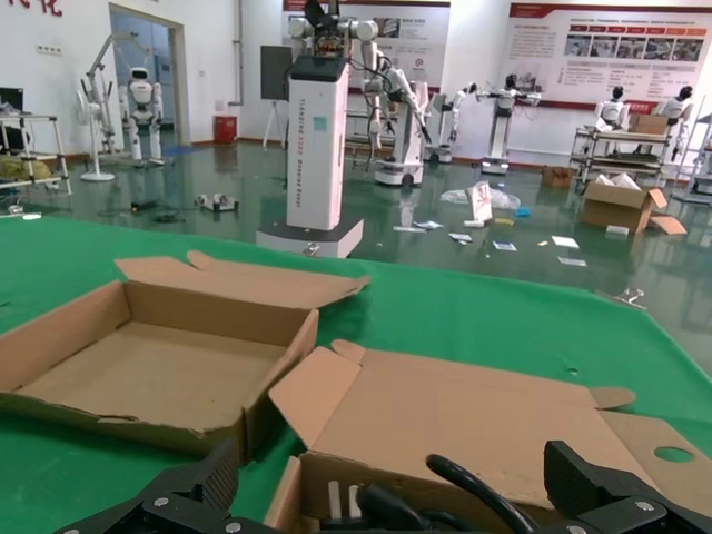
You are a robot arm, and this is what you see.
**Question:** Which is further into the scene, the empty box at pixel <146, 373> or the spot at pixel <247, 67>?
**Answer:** The more distant is the spot at pixel <247, 67>.

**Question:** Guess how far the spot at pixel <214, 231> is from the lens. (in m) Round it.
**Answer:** It's 3.49 m away.

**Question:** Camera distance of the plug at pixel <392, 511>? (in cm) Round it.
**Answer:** The plug at pixel <392, 511> sits about 25 cm away.

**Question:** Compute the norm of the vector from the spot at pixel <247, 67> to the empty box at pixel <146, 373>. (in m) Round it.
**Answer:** Around 7.87 m.

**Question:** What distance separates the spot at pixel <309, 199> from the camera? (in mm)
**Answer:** I'd estimate 2618 mm.

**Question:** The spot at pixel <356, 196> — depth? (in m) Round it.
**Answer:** About 4.74 m from the camera.

